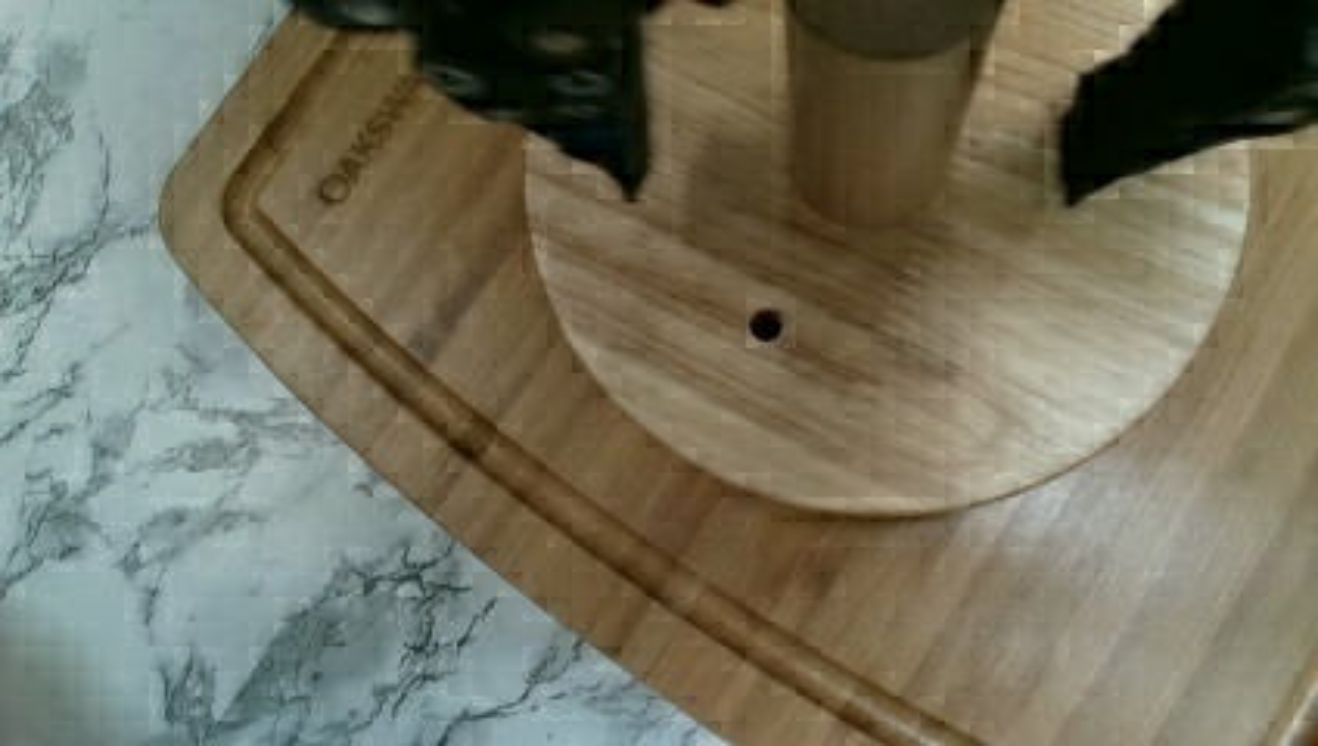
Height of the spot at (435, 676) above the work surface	0 mm
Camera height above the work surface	224 mm
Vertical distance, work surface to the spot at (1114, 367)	37 mm
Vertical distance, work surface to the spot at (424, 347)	18 mm
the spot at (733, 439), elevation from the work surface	39 mm
